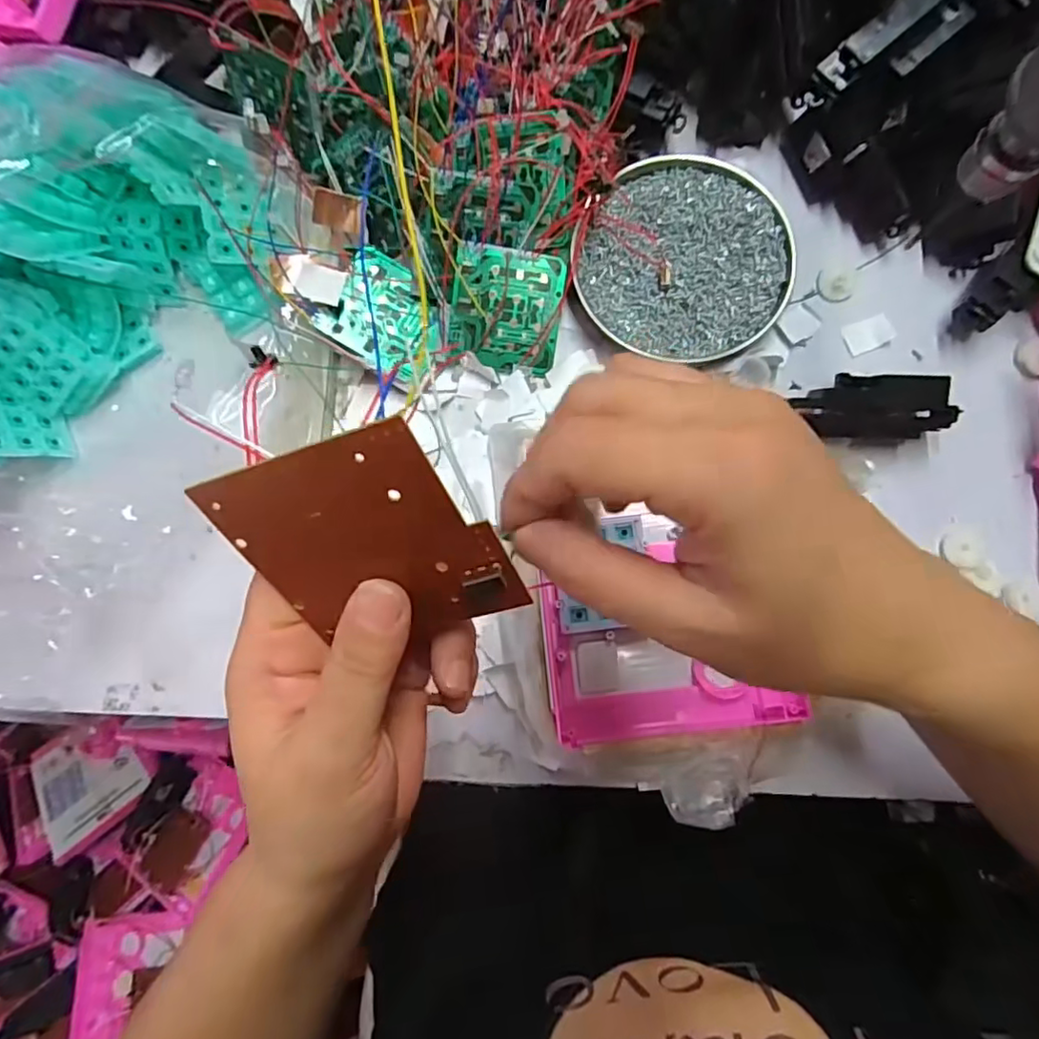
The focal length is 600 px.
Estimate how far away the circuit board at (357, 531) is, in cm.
17.5
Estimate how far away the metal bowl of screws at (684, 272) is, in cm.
38.3
